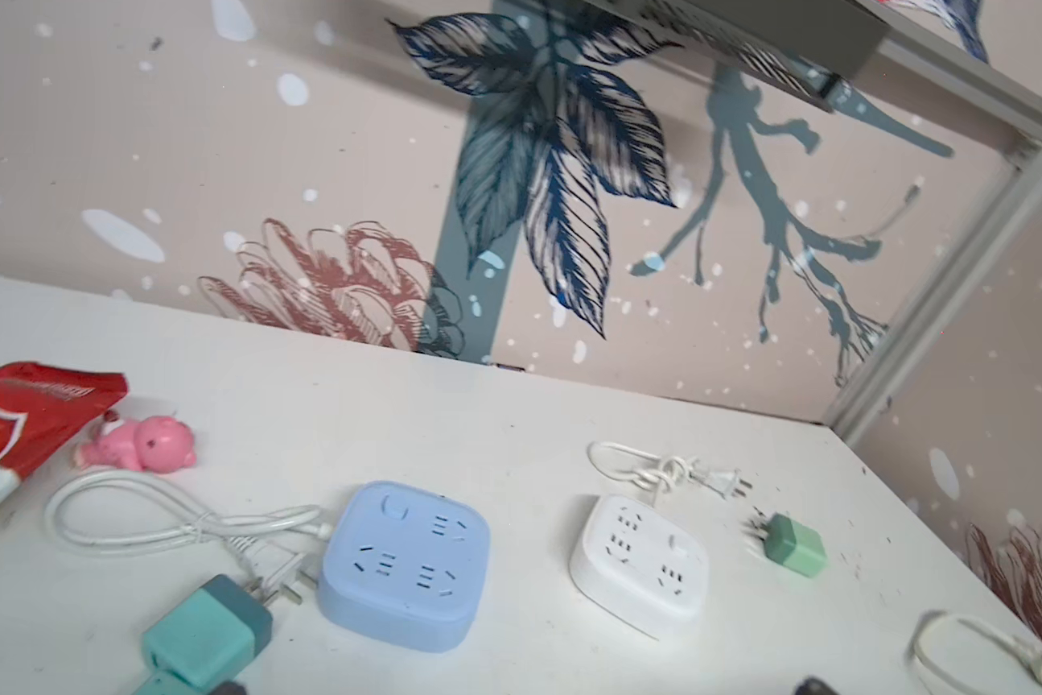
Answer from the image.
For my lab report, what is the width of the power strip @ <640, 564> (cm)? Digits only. 9.7
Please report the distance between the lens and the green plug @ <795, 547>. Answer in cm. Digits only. 49.3
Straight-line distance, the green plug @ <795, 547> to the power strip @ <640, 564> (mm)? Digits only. 186
